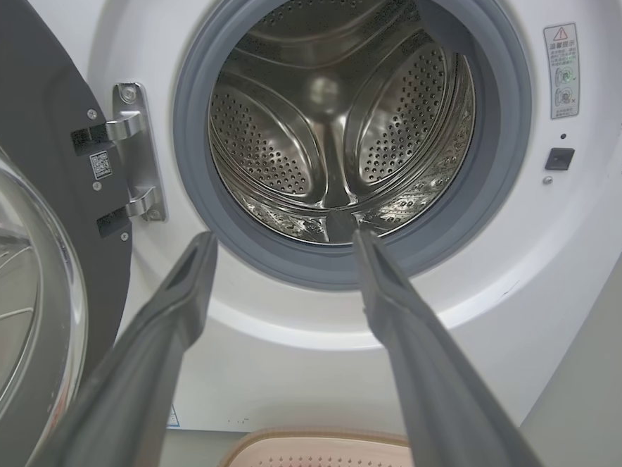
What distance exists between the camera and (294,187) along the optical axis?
76.6 centimetres

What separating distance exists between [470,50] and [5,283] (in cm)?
41.6

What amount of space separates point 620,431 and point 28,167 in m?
0.90

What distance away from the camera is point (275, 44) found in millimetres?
610

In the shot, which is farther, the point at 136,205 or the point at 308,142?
the point at 308,142

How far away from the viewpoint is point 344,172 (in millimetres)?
753

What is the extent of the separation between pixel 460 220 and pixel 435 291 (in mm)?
98

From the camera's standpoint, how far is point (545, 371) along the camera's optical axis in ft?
1.61

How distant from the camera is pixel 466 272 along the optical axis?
1.378ft

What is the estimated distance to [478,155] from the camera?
0.38m

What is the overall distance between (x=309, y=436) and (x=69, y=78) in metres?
0.46

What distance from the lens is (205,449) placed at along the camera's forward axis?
558 millimetres

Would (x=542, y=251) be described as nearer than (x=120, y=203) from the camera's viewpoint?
No

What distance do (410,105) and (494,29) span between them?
418 millimetres

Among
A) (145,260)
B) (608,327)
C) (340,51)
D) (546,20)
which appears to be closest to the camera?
(546,20)

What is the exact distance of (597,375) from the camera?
70.4 centimetres

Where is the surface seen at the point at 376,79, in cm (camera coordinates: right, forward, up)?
(12.5, 65.8, 29.4)

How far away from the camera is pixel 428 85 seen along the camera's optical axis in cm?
67.4

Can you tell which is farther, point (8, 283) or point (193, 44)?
point (193, 44)

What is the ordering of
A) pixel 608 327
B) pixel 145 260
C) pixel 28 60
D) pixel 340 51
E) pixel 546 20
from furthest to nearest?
pixel 608 327 > pixel 340 51 > pixel 145 260 > pixel 546 20 > pixel 28 60

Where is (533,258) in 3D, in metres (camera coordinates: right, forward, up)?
(0.246, 0.396, -0.028)

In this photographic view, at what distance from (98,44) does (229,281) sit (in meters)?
0.27

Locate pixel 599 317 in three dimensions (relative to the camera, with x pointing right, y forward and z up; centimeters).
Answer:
(67.3, 83.4, -19.6)
